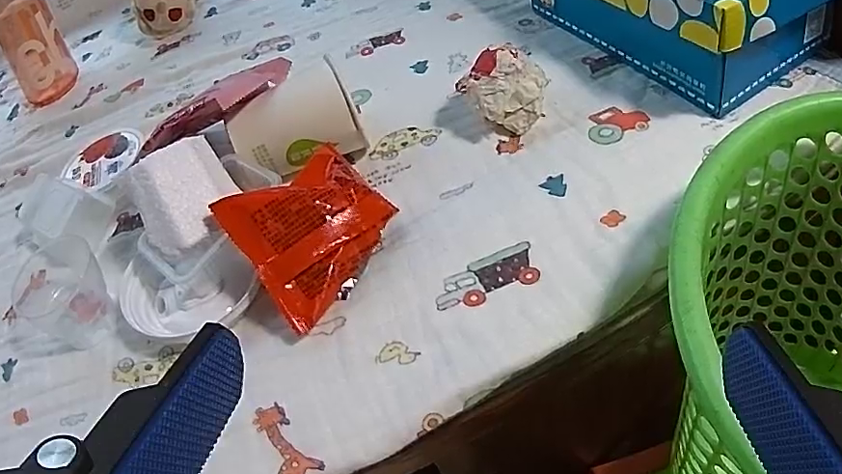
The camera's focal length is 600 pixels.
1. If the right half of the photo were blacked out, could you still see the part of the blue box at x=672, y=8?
No.
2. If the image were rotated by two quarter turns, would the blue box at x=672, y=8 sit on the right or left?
Left.
